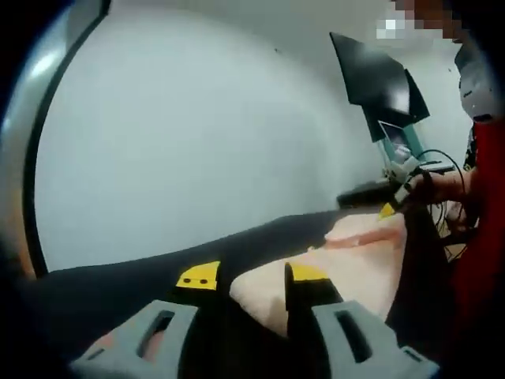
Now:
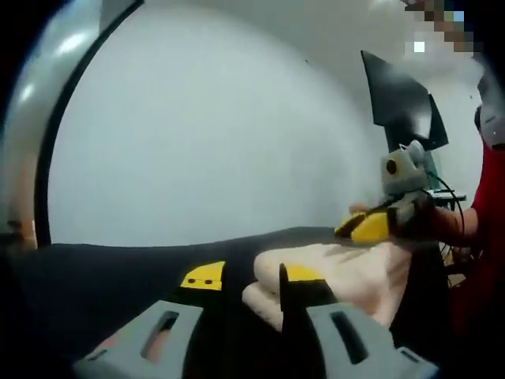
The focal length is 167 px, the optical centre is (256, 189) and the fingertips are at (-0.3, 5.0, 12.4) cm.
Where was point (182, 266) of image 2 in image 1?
[178, 267]
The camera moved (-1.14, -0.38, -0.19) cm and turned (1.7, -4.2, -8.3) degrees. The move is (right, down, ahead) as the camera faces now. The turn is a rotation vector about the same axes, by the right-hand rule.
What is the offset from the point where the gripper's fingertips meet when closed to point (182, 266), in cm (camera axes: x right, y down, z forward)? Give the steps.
In image 1: (178, 267)
Lens distortion: too large to triangulate
Depth by eye ≈ 30.9 cm
Right of the camera ≈ -16.1 cm
Down from the camera ≈ 16.6 cm
Offset = (right, down, depth) - fingertips = (-16.1, 16.6, 30.9) - (-0.3, 5.0, 12.4) = (-15.8, 11.6, 18.5) cm
Between the fingers? no
